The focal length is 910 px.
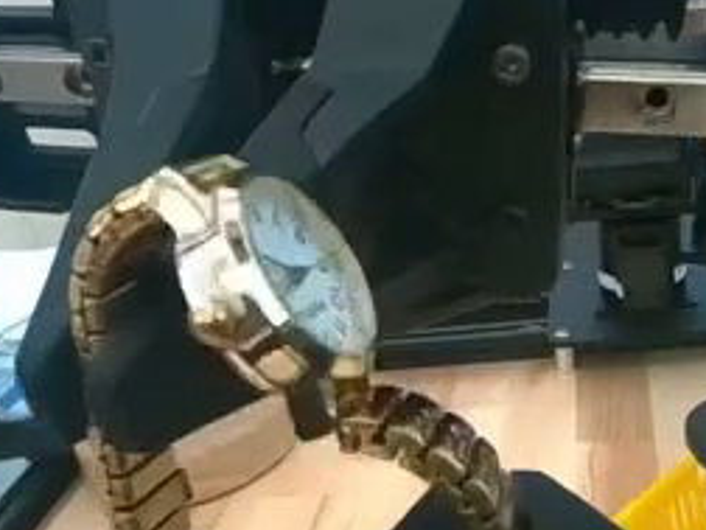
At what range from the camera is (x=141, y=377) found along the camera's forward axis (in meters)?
0.092

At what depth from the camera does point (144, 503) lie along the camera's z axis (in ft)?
0.322

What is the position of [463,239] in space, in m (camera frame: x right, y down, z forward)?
(0.017, -0.004, 0.137)

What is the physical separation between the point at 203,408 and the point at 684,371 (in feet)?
1.647

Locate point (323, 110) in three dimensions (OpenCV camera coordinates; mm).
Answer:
(-3, -19, 115)

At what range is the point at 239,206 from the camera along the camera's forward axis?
8.6 cm

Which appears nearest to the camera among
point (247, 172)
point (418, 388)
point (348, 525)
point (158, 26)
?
point (247, 172)

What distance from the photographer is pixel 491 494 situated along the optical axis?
8.8cm

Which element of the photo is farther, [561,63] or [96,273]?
[561,63]

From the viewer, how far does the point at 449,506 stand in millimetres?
89

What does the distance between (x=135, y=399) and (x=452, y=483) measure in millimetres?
33

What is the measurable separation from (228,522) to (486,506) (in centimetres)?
44.0

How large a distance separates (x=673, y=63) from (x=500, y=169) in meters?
0.032

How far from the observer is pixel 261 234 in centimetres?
8.6

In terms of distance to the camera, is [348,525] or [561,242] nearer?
[561,242]

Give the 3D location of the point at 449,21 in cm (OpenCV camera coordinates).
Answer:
(1.2, -3.0, 11.7)

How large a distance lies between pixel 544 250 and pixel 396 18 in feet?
0.135

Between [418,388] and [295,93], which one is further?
[418,388]

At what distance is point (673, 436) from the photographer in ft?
1.595

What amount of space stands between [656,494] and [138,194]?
0.320 m

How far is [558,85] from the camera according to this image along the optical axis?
123 mm

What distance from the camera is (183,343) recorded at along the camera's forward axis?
0.308 ft

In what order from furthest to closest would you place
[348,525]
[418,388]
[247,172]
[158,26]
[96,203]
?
1. [418,388]
2. [348,525]
3. [158,26]
4. [96,203]
5. [247,172]
